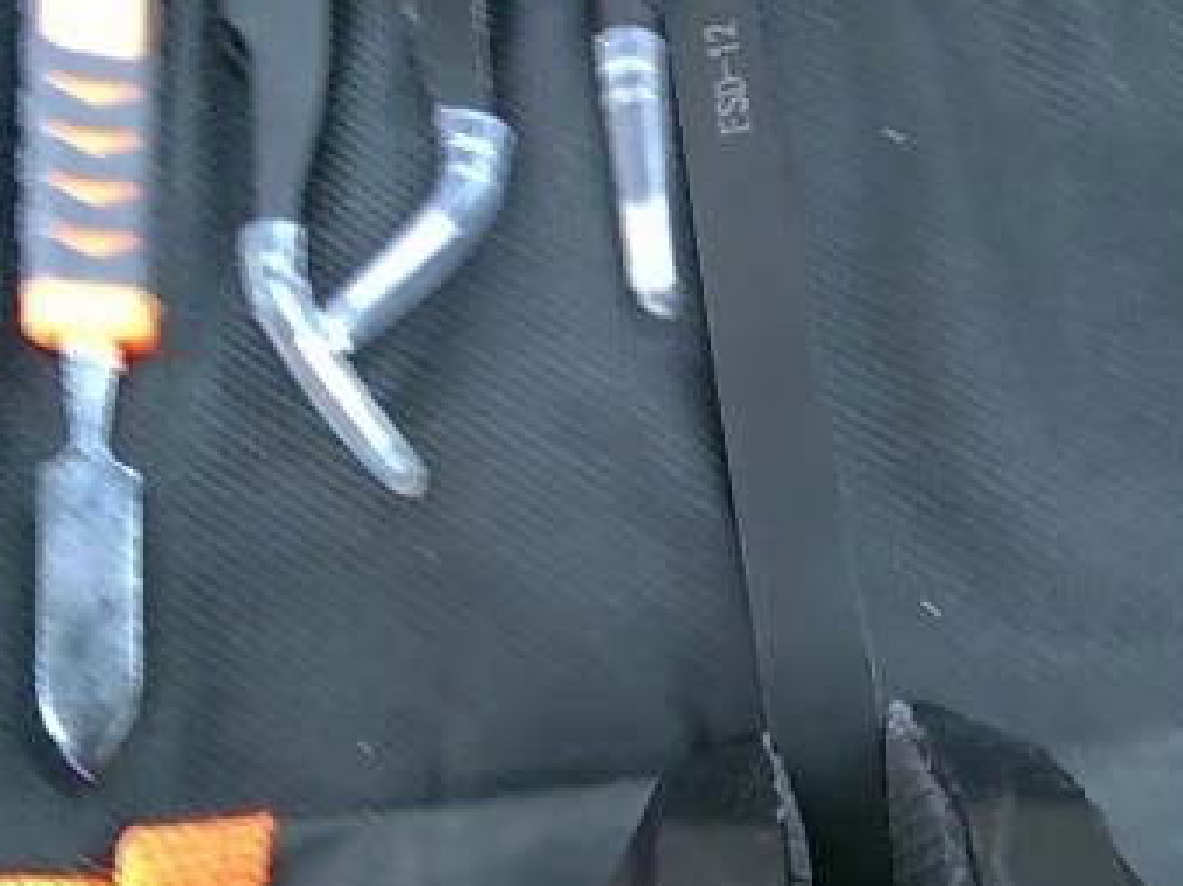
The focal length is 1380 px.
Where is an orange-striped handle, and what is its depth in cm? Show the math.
Position in the image: (85, 15)
Edge pixels: (22, 117), (152, 117)
Apparent size = 152 - 22 = 130 px
Real size ~ 1.0 cm
Distance from the camera = focal length * real size / apparent size = 1380 * 1.0 / 130 = 10.6 cm
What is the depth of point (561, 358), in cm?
11.7
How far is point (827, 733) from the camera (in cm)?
10.5
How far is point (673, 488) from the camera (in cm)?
11.2
